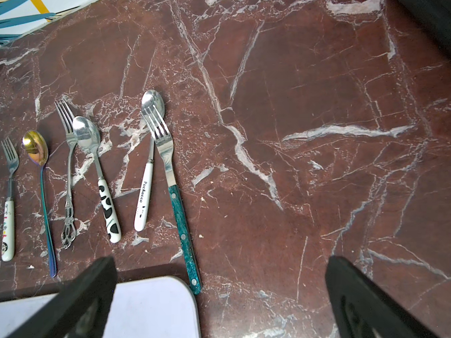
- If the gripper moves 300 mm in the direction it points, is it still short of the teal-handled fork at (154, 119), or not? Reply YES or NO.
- NO
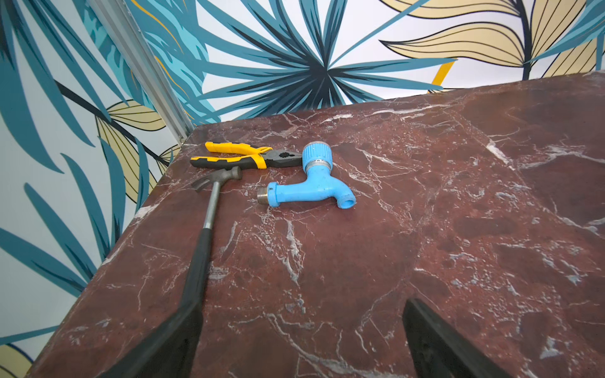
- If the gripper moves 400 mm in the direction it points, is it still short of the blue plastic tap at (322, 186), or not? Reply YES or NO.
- NO
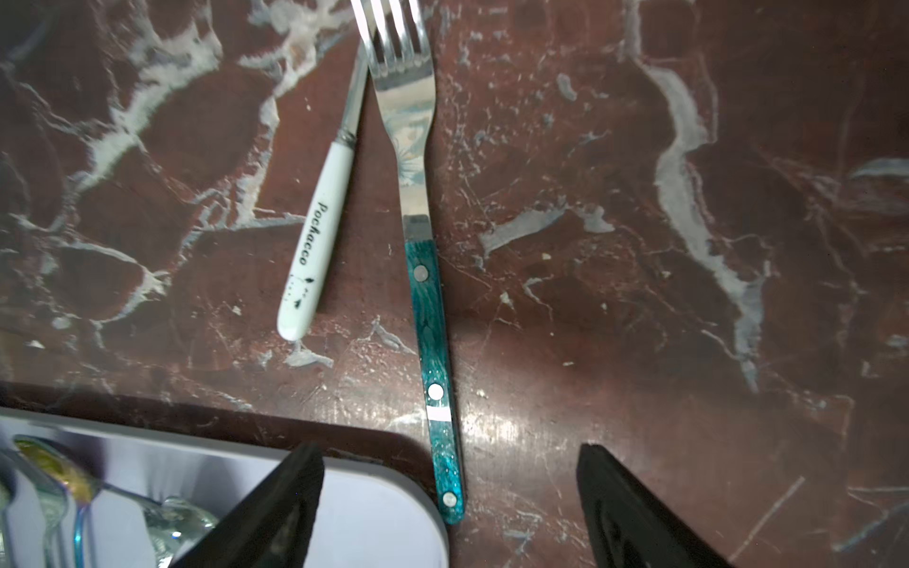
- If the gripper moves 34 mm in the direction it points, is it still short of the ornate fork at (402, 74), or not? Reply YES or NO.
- YES
